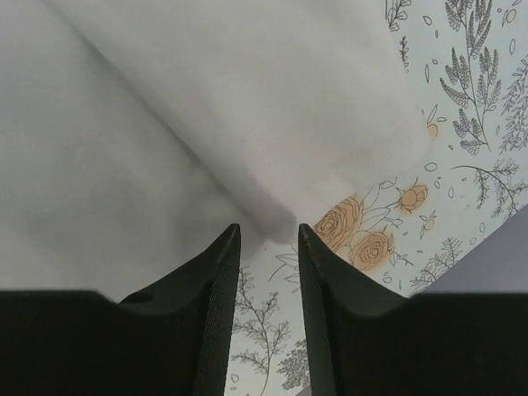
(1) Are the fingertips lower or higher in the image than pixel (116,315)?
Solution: higher
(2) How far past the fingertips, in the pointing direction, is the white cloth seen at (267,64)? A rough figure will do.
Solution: 4 cm
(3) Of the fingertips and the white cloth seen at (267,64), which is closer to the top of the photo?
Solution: the white cloth seen at (267,64)
